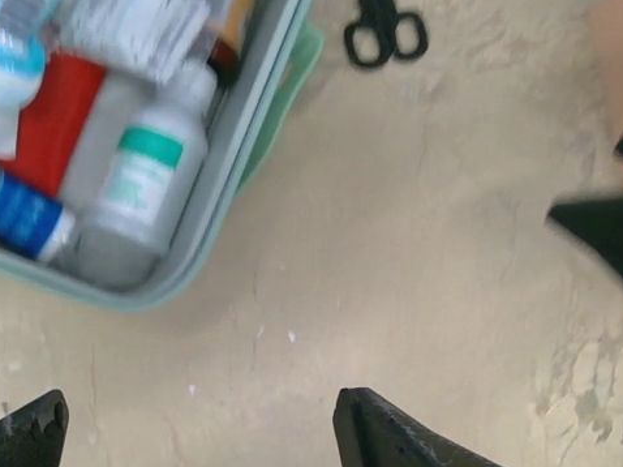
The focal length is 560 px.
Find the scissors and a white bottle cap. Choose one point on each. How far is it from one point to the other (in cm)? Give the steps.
Scissors: pixel (381, 21), depth ≈ 36.5 cm
White bottle cap: pixel (193, 85), depth ≈ 28.2 cm
Difference across the image ≈ 13.8 cm
Depth difference = 36.5 − 28.2 = 8.3 cm
Straight-line distance = √(difference across the image² + depth difference²) = √(13.8² + 8.3²) = 16.1 cm
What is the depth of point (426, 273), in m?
0.388
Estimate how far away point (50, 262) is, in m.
0.279
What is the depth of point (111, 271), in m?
0.290
